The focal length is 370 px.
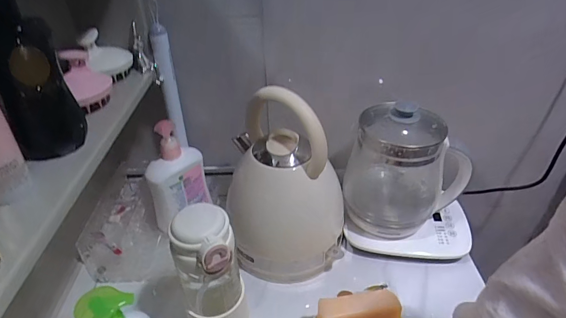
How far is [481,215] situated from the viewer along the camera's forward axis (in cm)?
82.8

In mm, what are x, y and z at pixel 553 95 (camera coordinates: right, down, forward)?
(465, -109, 639)

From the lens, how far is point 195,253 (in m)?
0.38

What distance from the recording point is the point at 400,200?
606 millimetres

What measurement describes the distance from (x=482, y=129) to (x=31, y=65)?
2.196 ft

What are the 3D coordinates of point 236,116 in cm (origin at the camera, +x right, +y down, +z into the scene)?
(-10.9, -10.1, 88.1)

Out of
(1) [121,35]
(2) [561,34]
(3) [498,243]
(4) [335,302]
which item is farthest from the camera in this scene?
(3) [498,243]

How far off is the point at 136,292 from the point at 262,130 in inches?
12.45

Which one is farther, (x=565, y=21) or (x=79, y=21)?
(x=565, y=21)

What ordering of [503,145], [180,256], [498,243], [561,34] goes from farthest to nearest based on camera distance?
[498,243], [503,145], [561,34], [180,256]

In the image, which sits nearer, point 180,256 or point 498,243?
point 180,256

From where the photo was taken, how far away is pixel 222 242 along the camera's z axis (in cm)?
38.6

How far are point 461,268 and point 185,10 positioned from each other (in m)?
0.61

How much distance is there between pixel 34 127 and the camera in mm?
349

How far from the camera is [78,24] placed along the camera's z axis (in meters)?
0.50

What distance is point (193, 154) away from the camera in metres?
0.62

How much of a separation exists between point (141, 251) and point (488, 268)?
31.82 inches

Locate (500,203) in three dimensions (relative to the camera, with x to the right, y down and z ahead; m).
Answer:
(0.473, 0.097, 0.810)

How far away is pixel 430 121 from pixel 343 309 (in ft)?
1.02

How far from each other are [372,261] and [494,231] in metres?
0.43

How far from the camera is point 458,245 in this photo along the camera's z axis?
0.59m

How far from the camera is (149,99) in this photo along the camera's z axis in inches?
23.01

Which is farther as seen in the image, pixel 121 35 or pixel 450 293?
pixel 450 293
